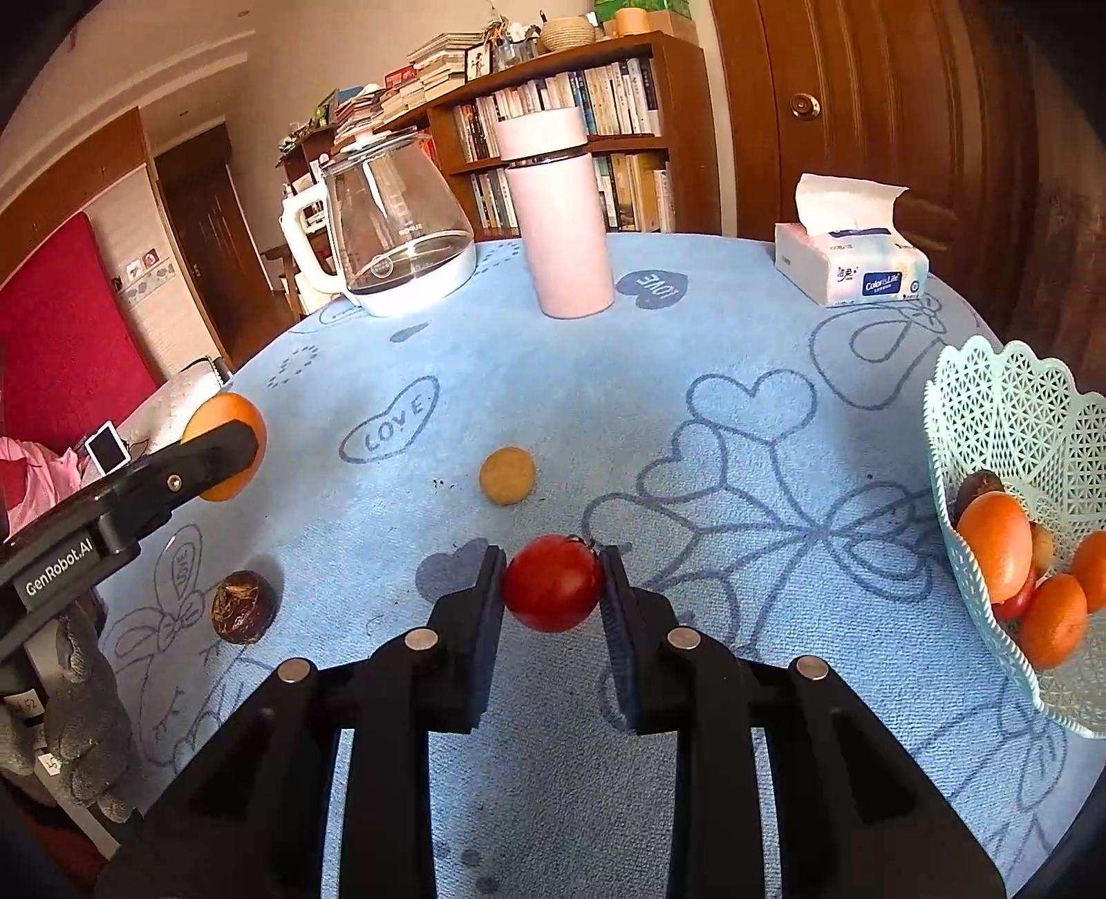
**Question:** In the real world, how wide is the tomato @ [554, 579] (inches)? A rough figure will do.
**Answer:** 1 in

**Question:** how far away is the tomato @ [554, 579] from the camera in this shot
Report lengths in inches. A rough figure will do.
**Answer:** 4 in

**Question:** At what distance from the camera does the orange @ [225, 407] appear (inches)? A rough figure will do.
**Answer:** 5 in

